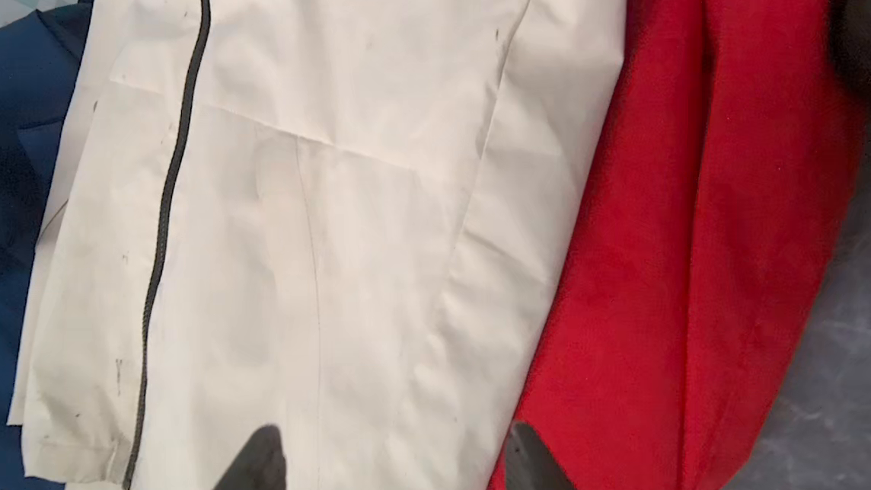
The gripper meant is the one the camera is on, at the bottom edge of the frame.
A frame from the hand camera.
Please say distance from gripper finger tip until the jacket @ (349,88).
6.2 inches in a straight line.
